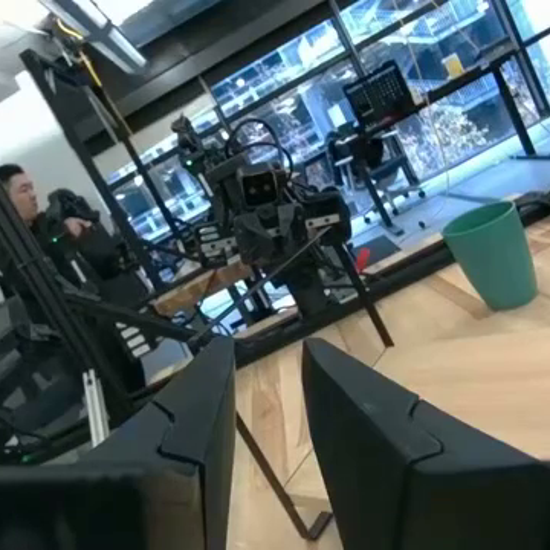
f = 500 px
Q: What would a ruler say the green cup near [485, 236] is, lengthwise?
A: Looks like 4.5 in.
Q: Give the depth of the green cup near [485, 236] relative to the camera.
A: Maybe 19.9 in.
